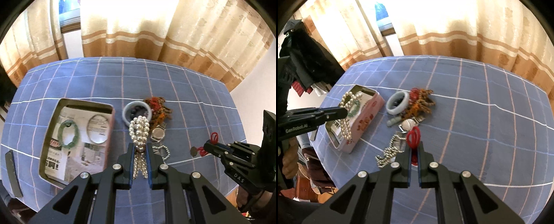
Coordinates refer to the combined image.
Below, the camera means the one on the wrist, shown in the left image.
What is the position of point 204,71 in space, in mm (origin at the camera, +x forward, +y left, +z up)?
(873, -680, 488)

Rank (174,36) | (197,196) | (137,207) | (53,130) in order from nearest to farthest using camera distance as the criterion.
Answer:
(197,196) → (137,207) → (53,130) → (174,36)

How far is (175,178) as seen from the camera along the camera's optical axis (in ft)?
0.210

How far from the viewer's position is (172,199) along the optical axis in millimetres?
46

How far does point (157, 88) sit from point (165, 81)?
0.050 meters

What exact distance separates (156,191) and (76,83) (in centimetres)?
37.9

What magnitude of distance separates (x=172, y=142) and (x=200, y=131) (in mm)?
112

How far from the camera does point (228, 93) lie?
45.4 cm

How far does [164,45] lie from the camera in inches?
24.51

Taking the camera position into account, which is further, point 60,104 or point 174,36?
point 174,36

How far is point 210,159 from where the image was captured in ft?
0.843

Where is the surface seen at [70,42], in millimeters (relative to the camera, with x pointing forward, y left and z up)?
(514, 520, 575)

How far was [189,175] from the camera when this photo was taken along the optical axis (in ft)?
0.228

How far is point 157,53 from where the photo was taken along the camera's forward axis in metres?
0.662

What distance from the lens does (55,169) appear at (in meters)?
0.171

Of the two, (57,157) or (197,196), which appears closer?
(197,196)

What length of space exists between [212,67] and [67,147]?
1.232 metres
